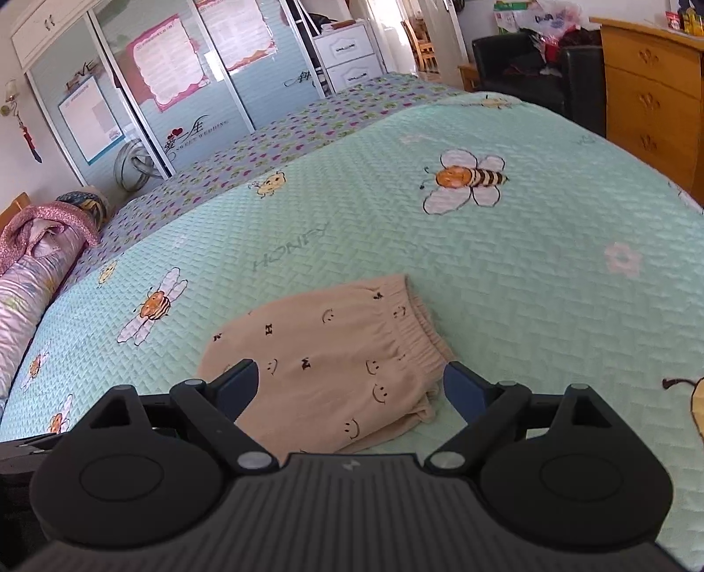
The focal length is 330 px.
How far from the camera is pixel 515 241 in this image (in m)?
0.336

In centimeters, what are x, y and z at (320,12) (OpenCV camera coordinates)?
(-26.0, -200.7, 175.7)

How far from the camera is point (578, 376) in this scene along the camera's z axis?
0.694 ft

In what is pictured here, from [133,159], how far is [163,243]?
1.863 m

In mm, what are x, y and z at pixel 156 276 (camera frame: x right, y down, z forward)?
(-413, -25, 595)

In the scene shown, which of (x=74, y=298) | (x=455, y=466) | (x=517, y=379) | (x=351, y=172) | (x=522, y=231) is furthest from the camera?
(x=74, y=298)

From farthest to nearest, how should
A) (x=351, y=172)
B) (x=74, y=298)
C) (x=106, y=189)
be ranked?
1. (x=106, y=189)
2. (x=74, y=298)
3. (x=351, y=172)

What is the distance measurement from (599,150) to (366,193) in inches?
16.02

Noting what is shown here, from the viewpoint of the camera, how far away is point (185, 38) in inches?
58.22

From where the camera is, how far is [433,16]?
1.962m

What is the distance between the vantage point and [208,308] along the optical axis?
44.3cm

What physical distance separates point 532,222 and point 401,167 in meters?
0.263

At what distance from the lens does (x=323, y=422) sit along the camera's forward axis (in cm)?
23.9

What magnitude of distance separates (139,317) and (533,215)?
2.121 ft

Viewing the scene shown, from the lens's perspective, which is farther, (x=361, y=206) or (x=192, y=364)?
(x=361, y=206)

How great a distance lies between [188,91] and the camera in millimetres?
1730

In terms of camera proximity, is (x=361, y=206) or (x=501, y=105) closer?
(x=361, y=206)

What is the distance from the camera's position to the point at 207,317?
428 millimetres

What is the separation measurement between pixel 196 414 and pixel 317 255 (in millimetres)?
375

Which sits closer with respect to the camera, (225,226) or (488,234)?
(488,234)

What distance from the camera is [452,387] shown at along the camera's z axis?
0.114 metres

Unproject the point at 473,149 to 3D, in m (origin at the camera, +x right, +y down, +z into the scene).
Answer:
(0.201, -0.237, 0.501)

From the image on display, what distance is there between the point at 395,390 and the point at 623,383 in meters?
0.188
